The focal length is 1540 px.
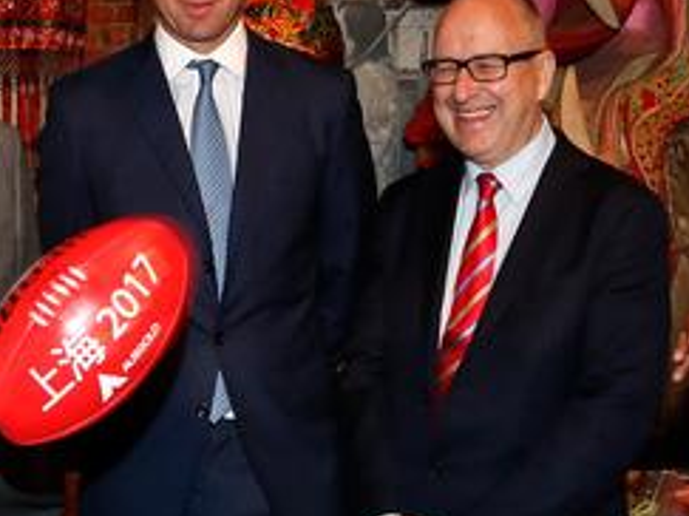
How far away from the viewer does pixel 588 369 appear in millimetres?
2249

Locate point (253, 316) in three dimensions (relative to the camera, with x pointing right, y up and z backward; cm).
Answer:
(-14, -9, -231)

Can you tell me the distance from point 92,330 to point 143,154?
48 cm

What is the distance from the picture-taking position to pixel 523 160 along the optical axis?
2.35 metres

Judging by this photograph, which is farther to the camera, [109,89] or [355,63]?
[355,63]

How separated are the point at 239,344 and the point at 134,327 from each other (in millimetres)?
366

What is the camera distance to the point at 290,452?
2306 mm

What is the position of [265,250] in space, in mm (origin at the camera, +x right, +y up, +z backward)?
(-121, 11, -2328)

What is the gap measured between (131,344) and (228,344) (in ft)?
1.18

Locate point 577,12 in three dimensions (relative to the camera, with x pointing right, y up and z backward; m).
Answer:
(0.56, 0.59, -3.80)

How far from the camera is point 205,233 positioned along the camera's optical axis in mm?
2333

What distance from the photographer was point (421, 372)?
2.31m

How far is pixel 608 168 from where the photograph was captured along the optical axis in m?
2.36

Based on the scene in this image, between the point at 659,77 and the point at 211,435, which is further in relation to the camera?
the point at 659,77

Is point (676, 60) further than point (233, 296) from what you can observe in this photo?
Yes

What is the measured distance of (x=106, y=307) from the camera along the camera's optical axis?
194 cm

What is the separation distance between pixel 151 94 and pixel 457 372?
0.63m

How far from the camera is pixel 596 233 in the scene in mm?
2263

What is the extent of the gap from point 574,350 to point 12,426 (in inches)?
32.5

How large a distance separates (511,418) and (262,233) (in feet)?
1.52

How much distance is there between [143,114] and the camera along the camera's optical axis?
92.6 inches
